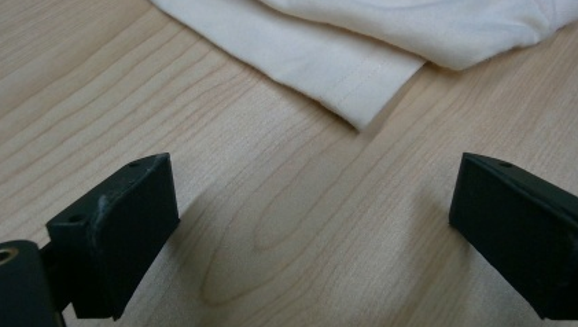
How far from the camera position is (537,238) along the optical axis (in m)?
0.063

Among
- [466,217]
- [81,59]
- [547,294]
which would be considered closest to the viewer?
[547,294]

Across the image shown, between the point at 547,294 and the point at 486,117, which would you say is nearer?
the point at 547,294

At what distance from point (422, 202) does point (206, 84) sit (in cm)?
9.4

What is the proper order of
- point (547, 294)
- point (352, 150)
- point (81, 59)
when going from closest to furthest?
point (547, 294) → point (352, 150) → point (81, 59)

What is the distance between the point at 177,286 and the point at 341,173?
64 mm

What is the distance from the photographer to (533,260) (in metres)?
0.064

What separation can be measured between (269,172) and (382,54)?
6.8cm

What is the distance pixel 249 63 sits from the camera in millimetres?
126

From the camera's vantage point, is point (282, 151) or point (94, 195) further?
point (282, 151)

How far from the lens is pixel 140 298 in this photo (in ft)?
0.295

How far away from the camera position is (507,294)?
0.287ft

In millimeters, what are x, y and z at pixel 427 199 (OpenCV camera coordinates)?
(47, 12, 100)

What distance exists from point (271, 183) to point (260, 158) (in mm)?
11

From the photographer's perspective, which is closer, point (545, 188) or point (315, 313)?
point (545, 188)

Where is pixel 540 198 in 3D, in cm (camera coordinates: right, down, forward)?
(5.3, 0.7, 6.2)

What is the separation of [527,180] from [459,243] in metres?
0.033

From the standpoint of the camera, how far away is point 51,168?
0.354 feet

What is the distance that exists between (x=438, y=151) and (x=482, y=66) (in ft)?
0.155

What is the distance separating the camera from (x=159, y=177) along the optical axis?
7.9 centimetres

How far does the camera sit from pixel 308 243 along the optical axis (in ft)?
0.312

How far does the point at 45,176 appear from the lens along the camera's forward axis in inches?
4.20

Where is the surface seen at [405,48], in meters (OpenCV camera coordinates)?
(0.048, -0.047, 0.122)
